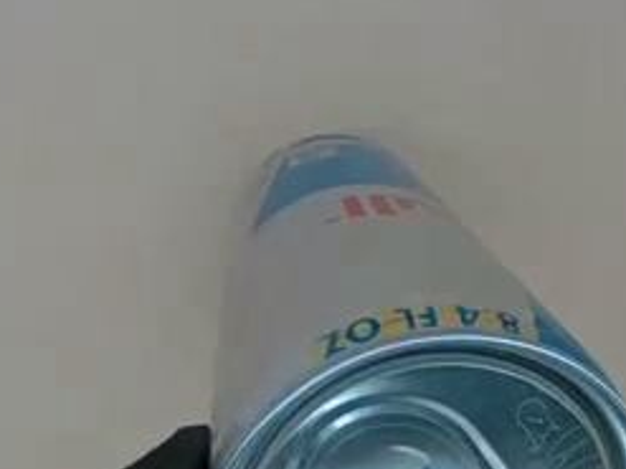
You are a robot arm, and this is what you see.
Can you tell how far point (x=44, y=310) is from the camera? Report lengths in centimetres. 24.7 centimetres
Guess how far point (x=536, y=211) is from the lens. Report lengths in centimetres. 24.5 centimetres
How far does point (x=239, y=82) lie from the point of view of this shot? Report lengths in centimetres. 24.4 centimetres
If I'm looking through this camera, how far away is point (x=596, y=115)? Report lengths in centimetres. 24.3 centimetres
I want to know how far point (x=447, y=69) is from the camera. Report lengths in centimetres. 24.3 centimetres
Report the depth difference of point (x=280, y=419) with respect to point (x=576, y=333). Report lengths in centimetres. -16.1 centimetres
